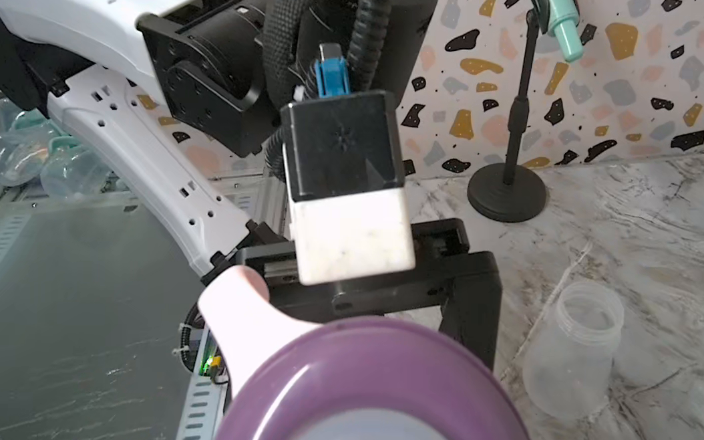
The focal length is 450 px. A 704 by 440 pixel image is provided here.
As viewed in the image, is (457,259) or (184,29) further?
(184,29)

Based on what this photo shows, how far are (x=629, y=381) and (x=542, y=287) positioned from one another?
13.5 cm

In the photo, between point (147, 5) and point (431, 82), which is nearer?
point (147, 5)

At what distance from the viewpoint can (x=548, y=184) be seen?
68.2 centimetres

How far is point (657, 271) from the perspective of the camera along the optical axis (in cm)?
55.2

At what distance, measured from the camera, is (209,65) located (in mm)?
259

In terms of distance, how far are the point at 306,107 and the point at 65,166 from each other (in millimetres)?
750

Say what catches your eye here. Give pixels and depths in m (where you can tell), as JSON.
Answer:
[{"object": "ring", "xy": [367, 388]}, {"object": "collar", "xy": [242, 312]}, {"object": "bare bottle", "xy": [574, 350], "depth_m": 0.375}]

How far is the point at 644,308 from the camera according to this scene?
51.8cm

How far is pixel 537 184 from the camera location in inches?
26.28

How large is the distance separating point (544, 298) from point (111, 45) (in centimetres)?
50.5

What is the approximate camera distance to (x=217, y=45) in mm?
262

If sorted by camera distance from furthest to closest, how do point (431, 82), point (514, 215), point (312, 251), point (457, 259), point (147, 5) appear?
1. point (431, 82)
2. point (514, 215)
3. point (147, 5)
4. point (457, 259)
5. point (312, 251)

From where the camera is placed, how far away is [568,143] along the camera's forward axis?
759 millimetres

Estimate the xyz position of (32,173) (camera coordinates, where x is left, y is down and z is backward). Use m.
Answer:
(0.535, -0.072, -0.785)

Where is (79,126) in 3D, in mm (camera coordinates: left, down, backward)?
(231, -74, -398)

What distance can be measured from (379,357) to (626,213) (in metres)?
0.67

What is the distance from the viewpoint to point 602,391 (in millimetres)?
423
